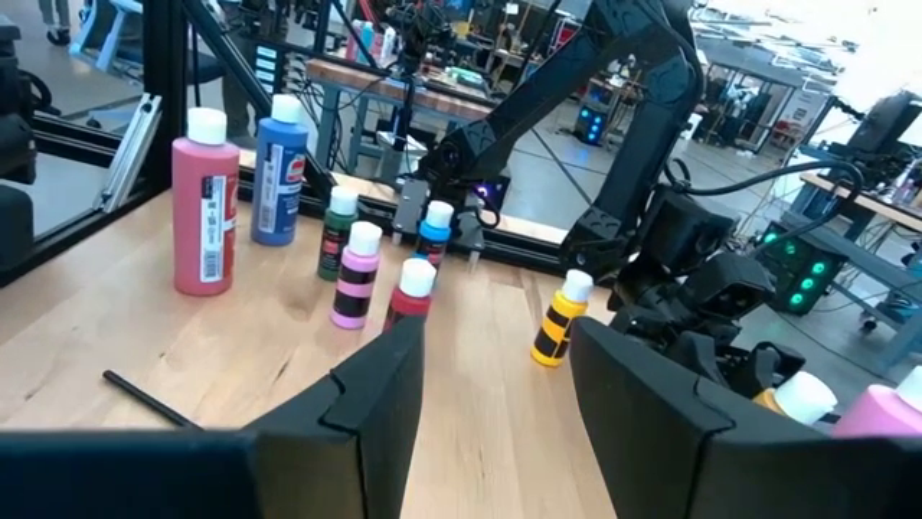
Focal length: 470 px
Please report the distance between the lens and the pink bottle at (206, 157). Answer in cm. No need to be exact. around 37 cm
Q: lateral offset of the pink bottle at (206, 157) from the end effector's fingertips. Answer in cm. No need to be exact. 21 cm left
